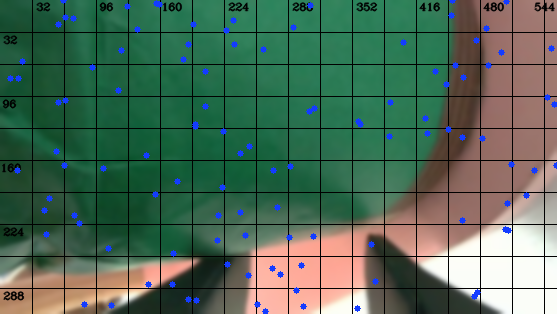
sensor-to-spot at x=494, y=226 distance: 14 cm.
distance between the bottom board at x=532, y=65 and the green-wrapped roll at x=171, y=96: 10 cm.
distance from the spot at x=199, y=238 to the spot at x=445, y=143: 8 cm.
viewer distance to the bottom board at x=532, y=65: 12 cm.
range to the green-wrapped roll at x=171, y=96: 8 cm.
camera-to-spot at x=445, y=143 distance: 13 cm.
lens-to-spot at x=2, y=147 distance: 7 cm.
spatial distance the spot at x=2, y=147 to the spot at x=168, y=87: 3 cm.
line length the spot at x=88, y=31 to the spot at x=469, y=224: 12 cm.
